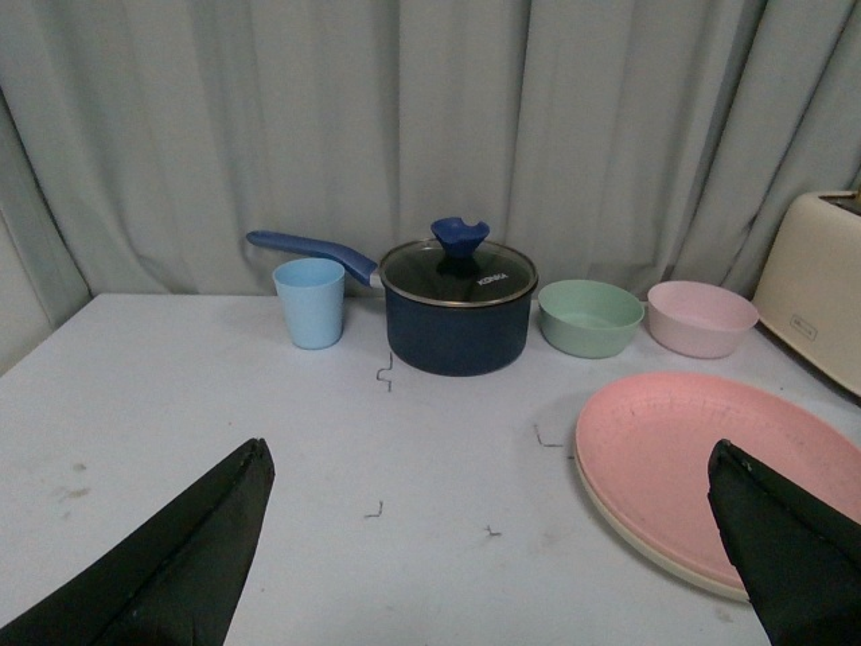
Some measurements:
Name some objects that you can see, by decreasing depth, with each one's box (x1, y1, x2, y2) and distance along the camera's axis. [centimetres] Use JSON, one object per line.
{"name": "pink bowl", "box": [647, 281, 759, 358], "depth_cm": 67.2}
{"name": "green bowl", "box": [538, 280, 644, 358], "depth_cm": 66.8}
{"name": "gray curtain", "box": [0, 93, 89, 374], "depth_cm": 61.4}
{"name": "gray curtain", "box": [0, 0, 861, 296], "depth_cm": 58.8}
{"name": "cream toaster", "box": [753, 192, 861, 396], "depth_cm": 58.6}
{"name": "dark blue saucepan", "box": [246, 218, 538, 375], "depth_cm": 58.5}
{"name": "light blue cup", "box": [273, 257, 344, 350], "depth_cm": 56.2}
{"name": "pink plate", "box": [574, 373, 861, 599], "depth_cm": 46.9}

